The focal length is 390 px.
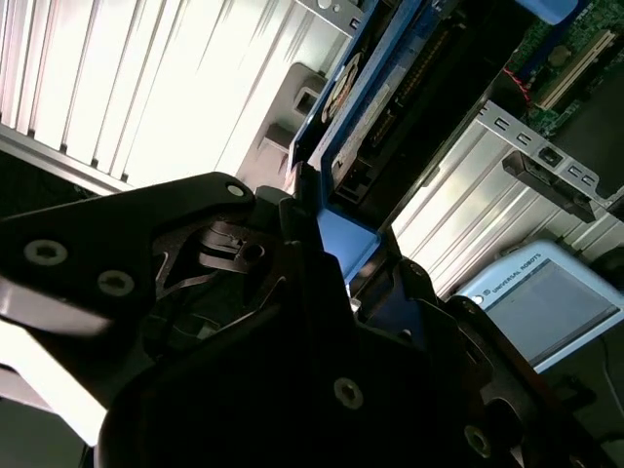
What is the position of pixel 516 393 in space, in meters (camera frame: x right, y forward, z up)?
(0.055, 0.101, -0.043)

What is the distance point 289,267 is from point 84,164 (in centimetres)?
50.4

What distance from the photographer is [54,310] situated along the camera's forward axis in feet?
0.20

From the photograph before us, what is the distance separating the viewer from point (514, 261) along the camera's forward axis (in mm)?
514

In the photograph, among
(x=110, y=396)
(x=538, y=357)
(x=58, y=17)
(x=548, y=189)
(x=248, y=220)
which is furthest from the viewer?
(x=538, y=357)

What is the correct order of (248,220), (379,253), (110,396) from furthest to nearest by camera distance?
1. (379,253)
2. (248,220)
3. (110,396)

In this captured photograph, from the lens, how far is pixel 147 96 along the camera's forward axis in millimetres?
448

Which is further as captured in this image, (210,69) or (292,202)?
(210,69)

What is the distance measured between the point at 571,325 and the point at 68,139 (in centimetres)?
75.5

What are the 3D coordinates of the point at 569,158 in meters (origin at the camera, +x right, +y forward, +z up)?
(0.199, 0.293, 0.056)

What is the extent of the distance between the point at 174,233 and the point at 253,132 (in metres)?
0.40

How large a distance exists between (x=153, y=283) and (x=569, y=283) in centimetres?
61.2

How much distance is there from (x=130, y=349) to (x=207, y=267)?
3.9 cm

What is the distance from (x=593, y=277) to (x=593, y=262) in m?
0.03

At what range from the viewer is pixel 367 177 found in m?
0.13

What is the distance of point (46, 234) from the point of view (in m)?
0.07

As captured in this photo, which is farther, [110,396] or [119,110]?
[119,110]

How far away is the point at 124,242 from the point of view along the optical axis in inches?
3.01

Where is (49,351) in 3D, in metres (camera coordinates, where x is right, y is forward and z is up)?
(-0.043, 0.063, -0.020)

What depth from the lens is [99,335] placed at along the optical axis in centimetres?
6.5

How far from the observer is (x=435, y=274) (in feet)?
1.89

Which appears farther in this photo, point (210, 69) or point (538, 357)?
point (538, 357)

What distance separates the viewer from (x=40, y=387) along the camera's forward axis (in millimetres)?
69
